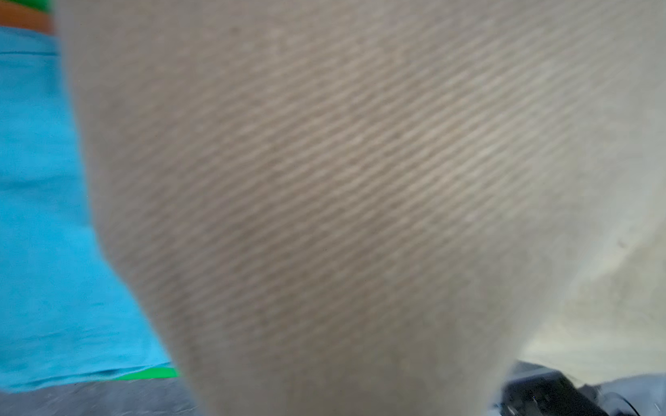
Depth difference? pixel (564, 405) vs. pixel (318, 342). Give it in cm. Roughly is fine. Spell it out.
Thirty-nine centimetres.
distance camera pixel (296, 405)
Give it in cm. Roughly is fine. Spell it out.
Six centimetres.
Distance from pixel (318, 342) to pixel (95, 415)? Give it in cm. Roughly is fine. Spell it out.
Forty-two centimetres.
